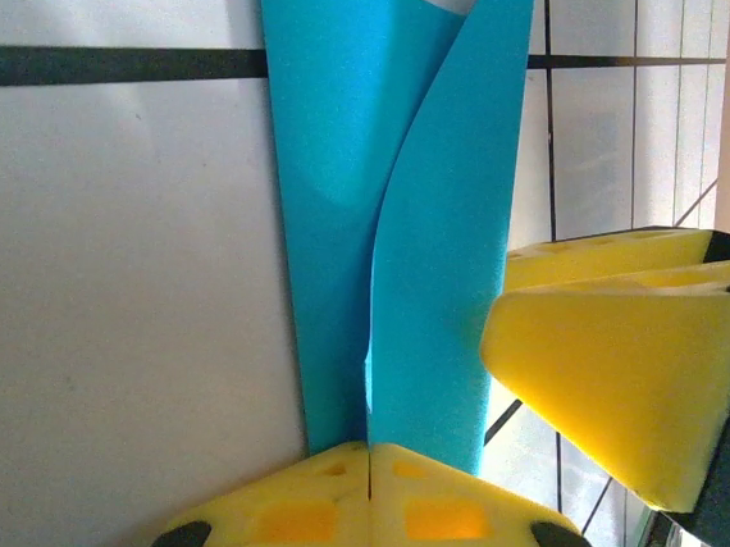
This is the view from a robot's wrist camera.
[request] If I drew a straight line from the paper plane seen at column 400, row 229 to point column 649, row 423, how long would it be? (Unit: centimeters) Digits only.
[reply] 5.1
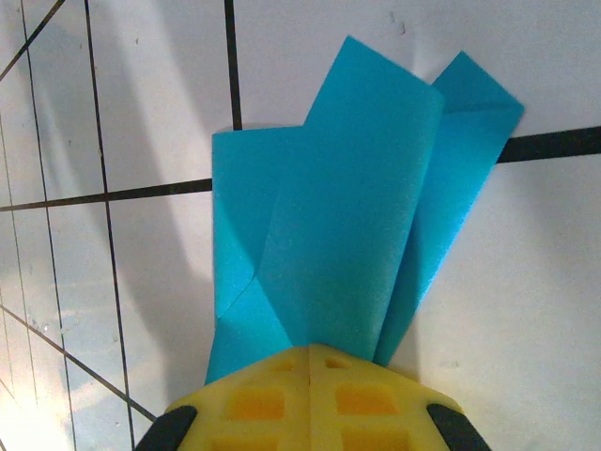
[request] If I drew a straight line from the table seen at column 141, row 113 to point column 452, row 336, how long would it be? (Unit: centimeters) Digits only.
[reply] 13.3
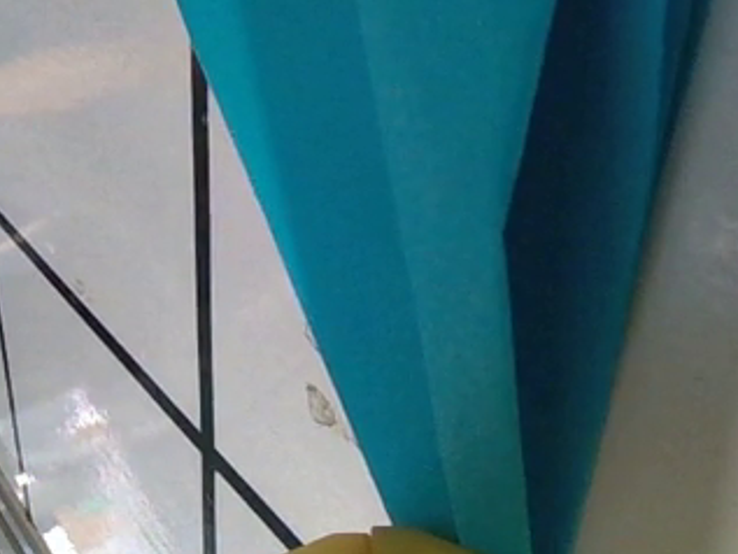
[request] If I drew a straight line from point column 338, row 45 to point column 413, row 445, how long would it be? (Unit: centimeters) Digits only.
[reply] 3.7
